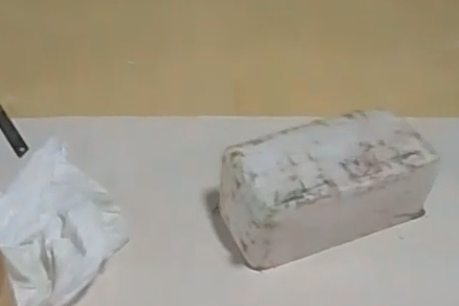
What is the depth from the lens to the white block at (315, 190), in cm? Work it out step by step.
Edge pixels: (222, 220), (435, 149)
True size across the line of sight ≈ 24.5 cm
Size in the image = √((435 - 222)² + (220 - 149)²) = 225 px
Focal length ≈ 600 px
Distance from the camera = focal length × true size / size in the image = 600 × 24.5 / 225 = 65.3 cm
